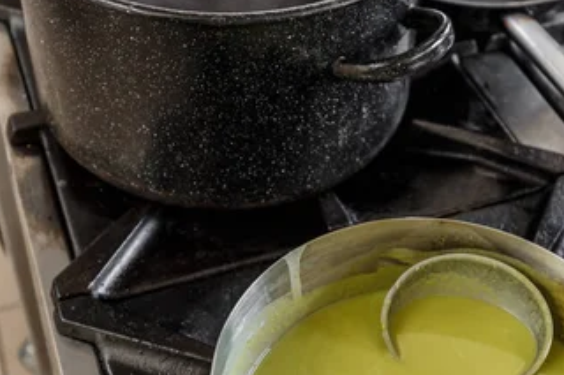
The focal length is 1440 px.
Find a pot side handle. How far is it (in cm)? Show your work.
Pixel: (411, 57)
Endpoints: (339, 78), (452, 27)
Apparent size = √((452 − 339)² + (78 − 27)²) = 124 px
Physical size ≈ 7.6 cm
Depth = focal length × physical size ÷ apparent size = 1440 × 7.6 ÷ 124 = 88.3 cm
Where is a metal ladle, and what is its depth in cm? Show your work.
Pixel: (473, 287)
Endpoints: (395, 282), (550, 314)
Apparent size = √((550 − 395)² + (314 − 282)²) = 158 px
Physical size ≈ 9.6 cm
Depth = focal length × physical size ÷ apparent size = 1440 × 9.6 ÷ 158 = 87.5 cm
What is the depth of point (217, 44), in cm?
84.8
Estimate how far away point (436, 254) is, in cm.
89.0
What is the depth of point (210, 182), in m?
0.927
